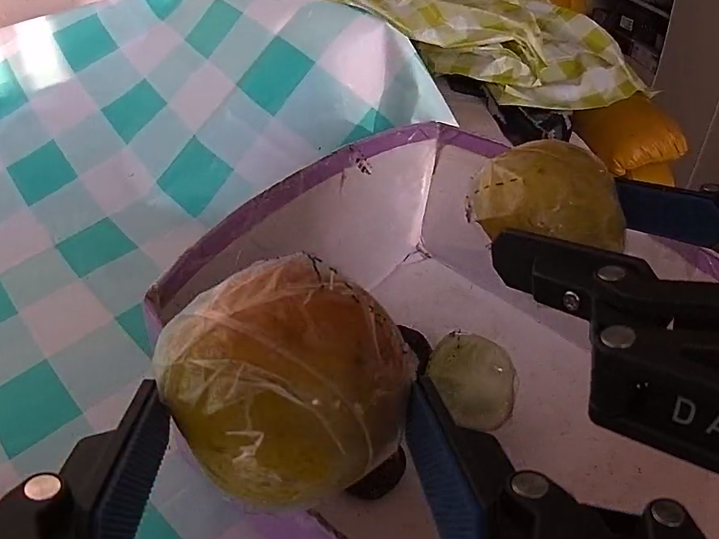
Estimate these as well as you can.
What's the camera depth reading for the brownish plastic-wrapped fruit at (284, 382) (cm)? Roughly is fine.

10 cm

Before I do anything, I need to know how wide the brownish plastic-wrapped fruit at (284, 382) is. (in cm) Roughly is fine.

5 cm

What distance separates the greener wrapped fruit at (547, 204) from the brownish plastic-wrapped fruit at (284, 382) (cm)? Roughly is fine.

10 cm

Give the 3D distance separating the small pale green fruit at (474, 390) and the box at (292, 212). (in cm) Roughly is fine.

14 cm

